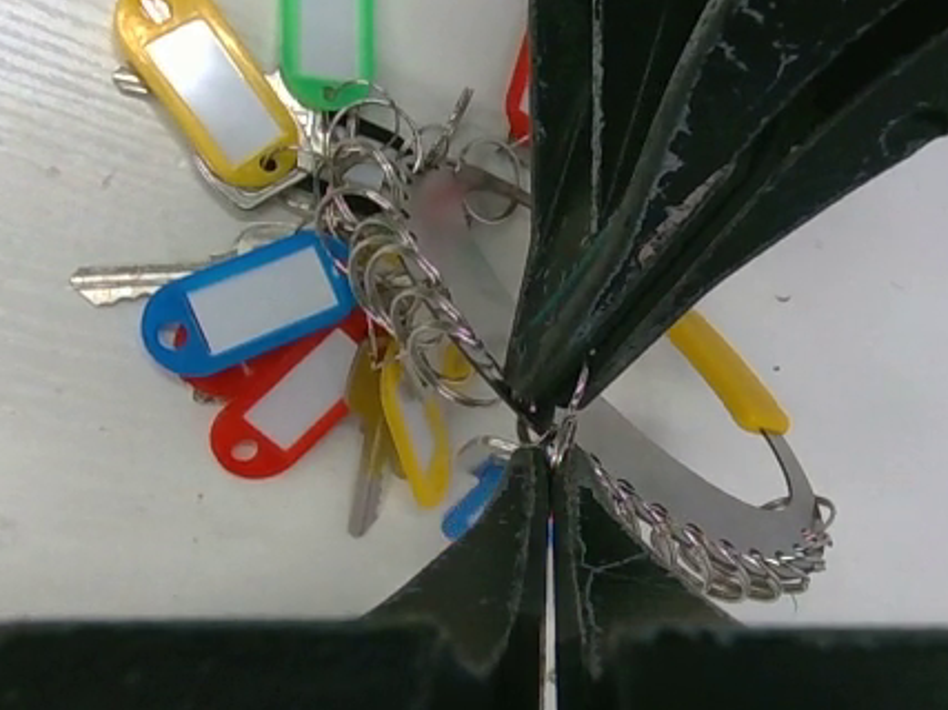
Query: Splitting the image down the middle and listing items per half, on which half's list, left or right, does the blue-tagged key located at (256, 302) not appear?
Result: Right.
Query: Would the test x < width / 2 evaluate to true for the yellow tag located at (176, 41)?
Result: Yes.
